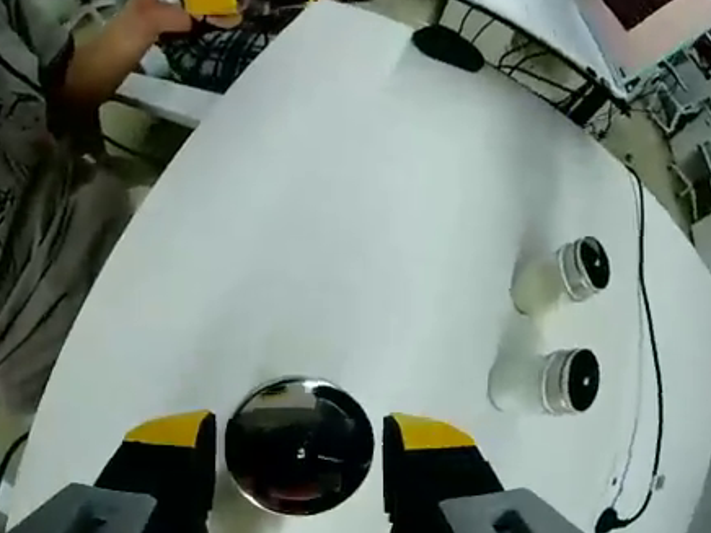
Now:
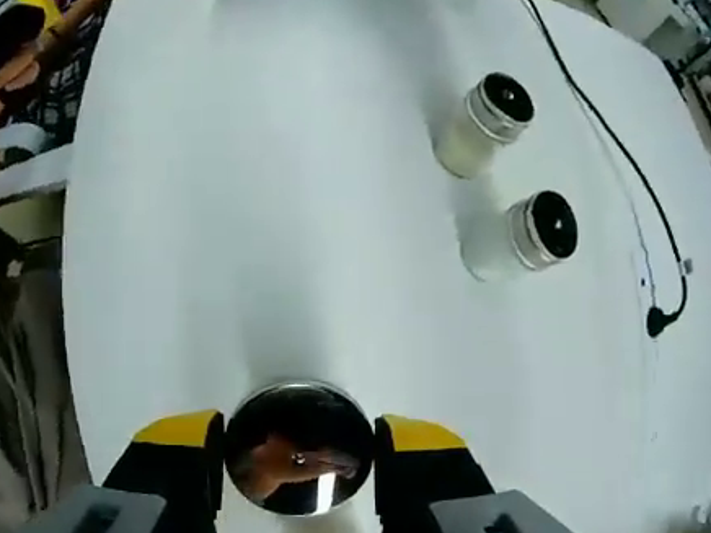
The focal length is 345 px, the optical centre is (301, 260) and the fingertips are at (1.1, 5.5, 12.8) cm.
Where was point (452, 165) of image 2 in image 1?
[519, 299]
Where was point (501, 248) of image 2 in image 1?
[528, 383]
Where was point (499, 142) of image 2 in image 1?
[569, 297]
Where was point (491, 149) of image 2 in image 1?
[557, 300]
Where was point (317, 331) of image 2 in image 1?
[333, 375]
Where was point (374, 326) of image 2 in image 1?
[389, 396]
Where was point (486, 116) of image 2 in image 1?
[572, 269]
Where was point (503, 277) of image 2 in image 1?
[519, 409]
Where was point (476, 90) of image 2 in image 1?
[573, 245]
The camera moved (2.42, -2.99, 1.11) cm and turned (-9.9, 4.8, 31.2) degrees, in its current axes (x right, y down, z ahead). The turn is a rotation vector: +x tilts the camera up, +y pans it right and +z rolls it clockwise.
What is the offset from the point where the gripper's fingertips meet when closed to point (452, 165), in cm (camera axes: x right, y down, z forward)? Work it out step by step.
Same point in image 1: (519, 299)
Lens distortion: too large to triangulate
Depth ≈ 25.5 cm
Right of the camera ≈ 12.4 cm
Down from the camera ≈ -7.8 cm
Offset = (right, down, depth) - fingertips = (12.4, -7.8, 25.5) - (1.1, 5.5, 12.8) = (11.3, -13.3, 12.7) cm
Would the fingertips close on that exact spot? no
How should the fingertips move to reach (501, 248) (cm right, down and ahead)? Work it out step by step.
Same point in image 1: (528, 383)
Lens distortion: large, but it mostly cancels out here
Without the rotation = (528, 383) rotated by (9.9, -4.8, -31.2) degrees = (500, 201)
Parallax in y = 201 - 248 = -47 px
Pixels from centre = 201 - 260 = -59 px
Depth = (focal length · move down - pixels from centre · move ahead) / parallax = (345 · (-2.99) - (-59) · 1.11) / (-47) = (-1031.55 - (-65.49)) / (-47) = -966.06 / (-47) = 20.6 cm
Right of the camera ≈ 13.7 cm
Down from the camera ≈ -0.8 cm
Offset = (right, down, depth) - fingertips = (13.7, -0.8, 20.6) - (1.1, 5.5, 12.8) = (12.6, -6.3, 7.8) cm
Would the fingertips close on that exact spot? no
